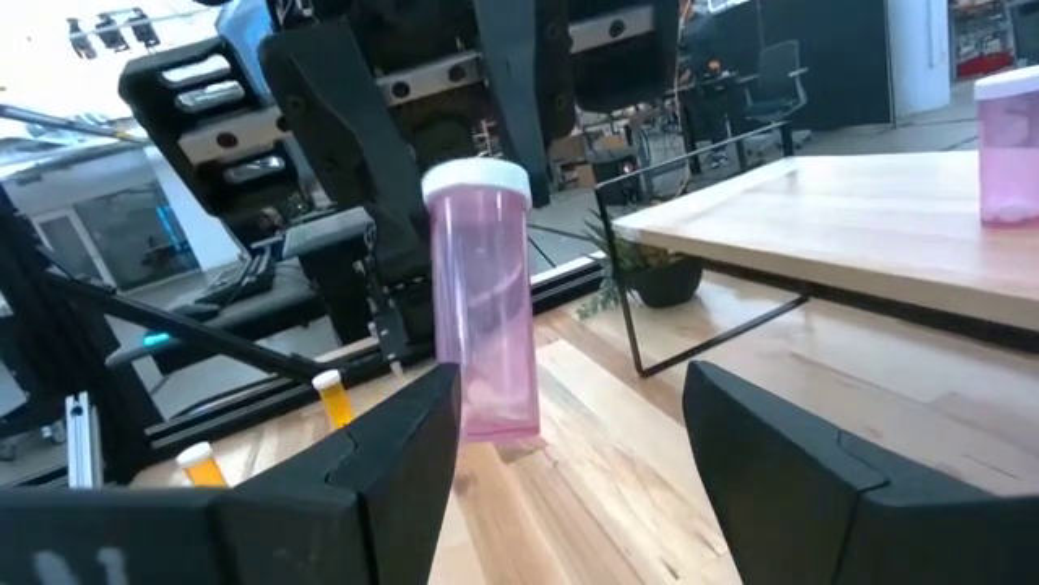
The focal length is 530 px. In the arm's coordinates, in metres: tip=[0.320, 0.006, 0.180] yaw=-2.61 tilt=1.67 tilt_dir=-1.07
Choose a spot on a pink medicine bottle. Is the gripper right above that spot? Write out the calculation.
Pink medicine bottle: at (484, 301)
Where the gripper would land: below the picture
Offset right in the picture ≈ -0.014 m
Offset up in the picture ≈ 0.010 m
Picture right, in the arm's axes = (cos(yaw), sin(yaw)) = (cos(-2.61), sin(-2.61)) = (-0.862, -0.507)
Picture up, in the arm's axes = (-sin(yaw), cos(yaw)) = (0.507, -0.862)
Move = offset right × picture right + offset up × picture up = -0.014 × (-0.862, -0.507) + 0.010 × (0.507, -0.862) = (0.017, -0.002) m
Target = tip + move = (0.320, 0.006) + (0.017, -0.002) = (0.337, 0.004) m
Length of the move = √(0.017² + (-0.002)²) = 0.017 m
Lined up (within 0.02 m)? 0.017 < 0.02, so yes
